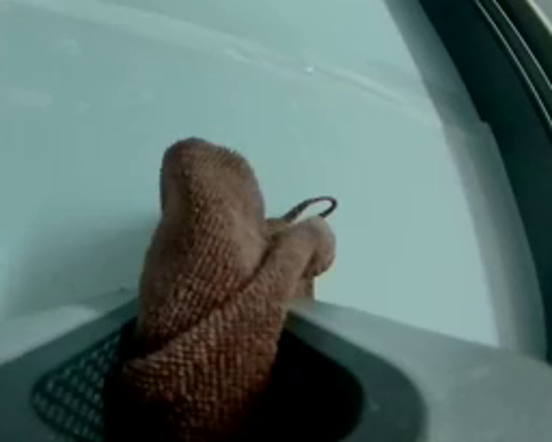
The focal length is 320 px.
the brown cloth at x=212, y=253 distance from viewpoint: 86 millimetres
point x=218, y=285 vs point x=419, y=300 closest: Point x=218, y=285
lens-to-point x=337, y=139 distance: 192 millimetres
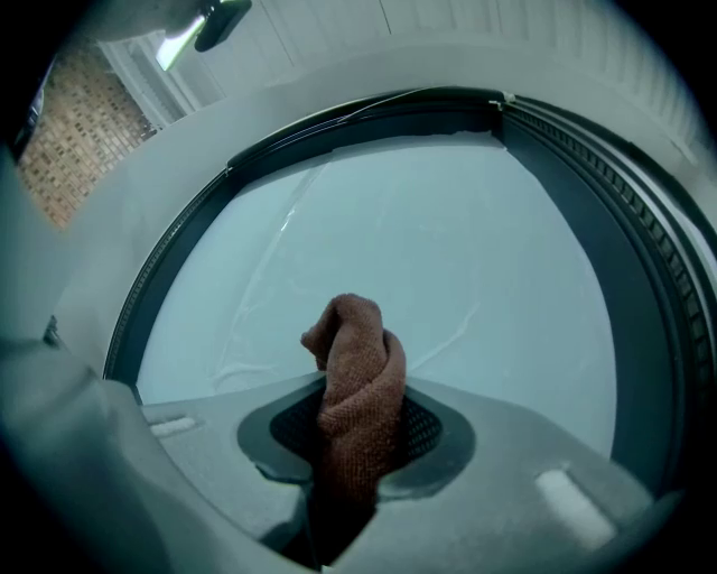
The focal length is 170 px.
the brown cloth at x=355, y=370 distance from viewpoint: 74 millimetres
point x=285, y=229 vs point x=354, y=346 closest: Point x=354, y=346
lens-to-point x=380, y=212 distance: 196 millimetres
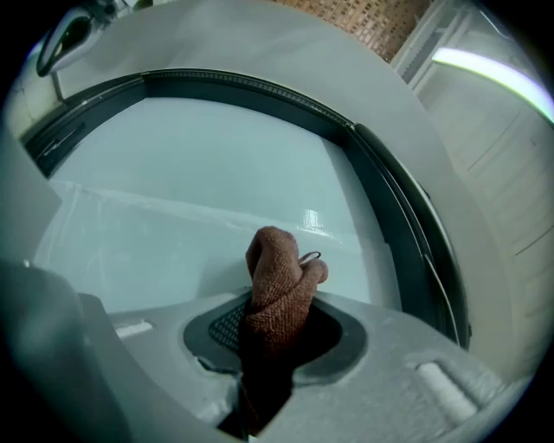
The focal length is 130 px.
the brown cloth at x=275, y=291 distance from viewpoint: 72 millimetres
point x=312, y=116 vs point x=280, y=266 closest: Point x=280, y=266
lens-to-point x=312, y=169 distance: 257 millimetres
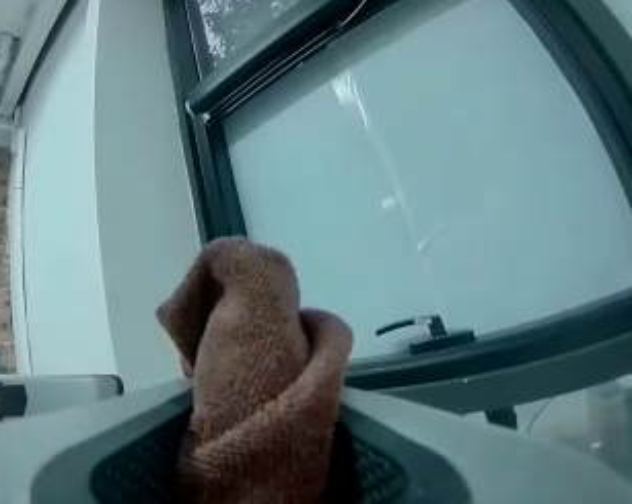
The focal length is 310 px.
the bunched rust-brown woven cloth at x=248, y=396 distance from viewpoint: 74 millimetres
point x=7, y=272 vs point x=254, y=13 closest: Point x=254, y=13
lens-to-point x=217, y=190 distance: 787 millimetres
